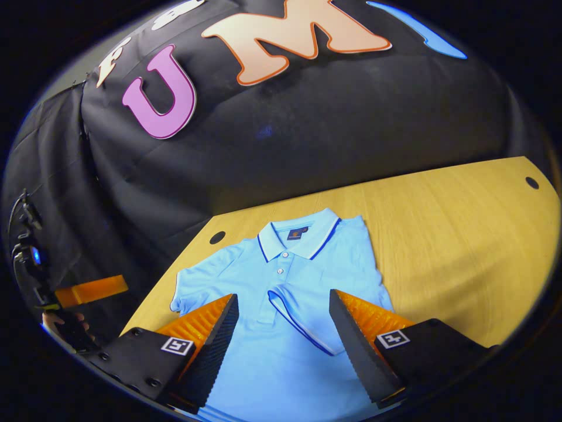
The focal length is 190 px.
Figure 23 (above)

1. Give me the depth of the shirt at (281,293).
Roughly 23.0 centimeters.
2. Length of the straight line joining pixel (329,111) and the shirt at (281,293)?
Roughly 38.2 centimeters.
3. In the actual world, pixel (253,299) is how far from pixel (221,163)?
Roughly 38.0 centimeters.
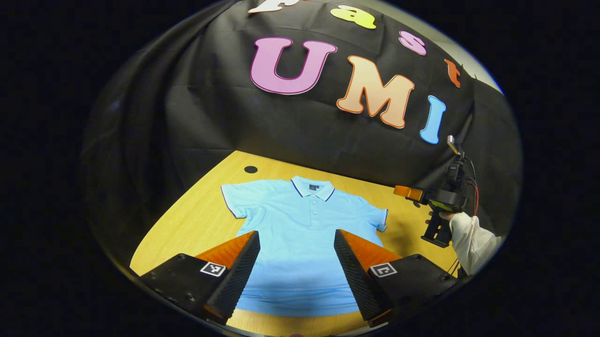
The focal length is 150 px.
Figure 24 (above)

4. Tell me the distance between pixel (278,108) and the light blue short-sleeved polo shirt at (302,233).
Roughly 50.6 centimeters.
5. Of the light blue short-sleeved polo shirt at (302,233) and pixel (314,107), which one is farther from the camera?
Pixel (314,107).
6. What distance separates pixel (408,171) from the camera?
Roughly 61.6 centimeters.
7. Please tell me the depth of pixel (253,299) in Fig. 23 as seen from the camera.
Roughly 25.1 centimeters.
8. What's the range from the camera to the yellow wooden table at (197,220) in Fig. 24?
Roughly 29.9 centimeters.
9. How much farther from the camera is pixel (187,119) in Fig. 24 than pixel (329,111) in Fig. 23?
19.0 centimeters.
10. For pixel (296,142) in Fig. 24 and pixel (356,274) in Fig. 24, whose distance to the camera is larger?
Pixel (296,142) in Fig. 24.
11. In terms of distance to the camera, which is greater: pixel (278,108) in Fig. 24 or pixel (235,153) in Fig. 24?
Pixel (235,153) in Fig. 24.
